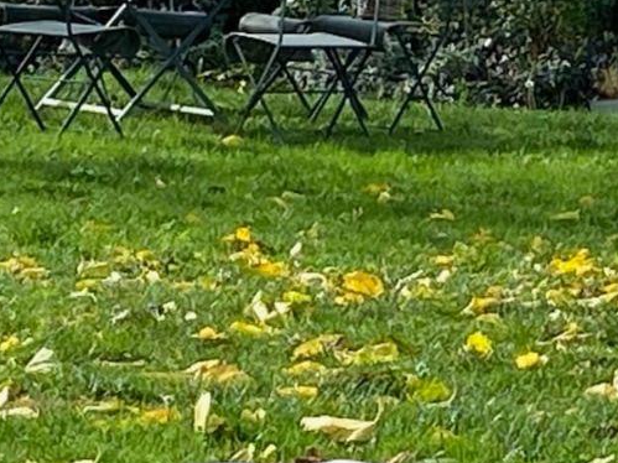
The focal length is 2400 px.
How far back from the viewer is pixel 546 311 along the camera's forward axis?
802 centimetres

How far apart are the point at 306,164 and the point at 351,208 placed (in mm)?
1311

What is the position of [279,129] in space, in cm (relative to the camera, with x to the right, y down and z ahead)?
(-16, -55, 1296)

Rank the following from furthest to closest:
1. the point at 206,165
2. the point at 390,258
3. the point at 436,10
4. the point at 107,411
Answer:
the point at 436,10, the point at 206,165, the point at 390,258, the point at 107,411

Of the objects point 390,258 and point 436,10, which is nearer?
point 390,258

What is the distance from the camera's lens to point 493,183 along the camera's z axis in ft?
36.7

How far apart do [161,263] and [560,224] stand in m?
2.07

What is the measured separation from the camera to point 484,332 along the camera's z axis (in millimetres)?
7648

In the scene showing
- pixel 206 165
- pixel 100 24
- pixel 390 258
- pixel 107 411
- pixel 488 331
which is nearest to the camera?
pixel 107 411

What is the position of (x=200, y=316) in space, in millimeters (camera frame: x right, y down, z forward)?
(-354, 276, 7783)

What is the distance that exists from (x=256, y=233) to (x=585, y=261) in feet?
4.67

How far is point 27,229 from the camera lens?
9604 millimetres

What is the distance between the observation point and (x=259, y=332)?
750cm

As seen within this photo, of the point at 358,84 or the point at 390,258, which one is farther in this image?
the point at 358,84

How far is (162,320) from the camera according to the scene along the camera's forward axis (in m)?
7.70

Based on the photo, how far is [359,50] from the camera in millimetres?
12770

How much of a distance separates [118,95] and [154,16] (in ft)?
2.86

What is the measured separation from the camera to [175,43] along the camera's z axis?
49.1 ft

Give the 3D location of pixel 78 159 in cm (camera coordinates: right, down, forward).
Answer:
(-111, -35, 1157)

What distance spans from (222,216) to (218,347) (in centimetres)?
281

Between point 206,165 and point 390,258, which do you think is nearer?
point 390,258

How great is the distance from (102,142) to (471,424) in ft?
19.9

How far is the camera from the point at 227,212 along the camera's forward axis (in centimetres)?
1019
